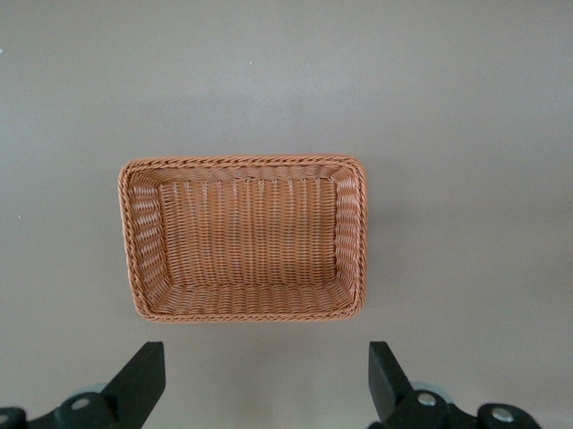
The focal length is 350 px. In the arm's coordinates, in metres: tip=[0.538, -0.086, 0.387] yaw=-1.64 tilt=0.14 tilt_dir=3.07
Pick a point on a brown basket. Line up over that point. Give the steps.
Brown basket: pixel (235, 237)
Going straight down, the gripper lands at: (282, 202)
Error right in the picture: about -0.075 m
Error up in the picture: about -0.054 m
Picture right, in the arm's axes = (cos(yaw), sin(yaw)) = (cos(-1.64), sin(-1.64)) = (-0.069, -0.998)
Picture up, in the arm's axes = (-sin(yaw), cos(yaw)) = (0.998, -0.069)
Move = error right * picture right + error up * picture up = -0.075 * (-0.069, -0.998) + (-0.054) * (0.998, -0.069) = (-0.049, 0.079) m
New position = tip + move = (0.538, -0.086) + (-0.049, 0.079) = (0.489, -0.007) m
Length of the move = sqrt((-0.049)^2 + 0.079^2) = 0.093 m
Already lined up (within 0.02 m)? 0.093 >= 0.02, so no
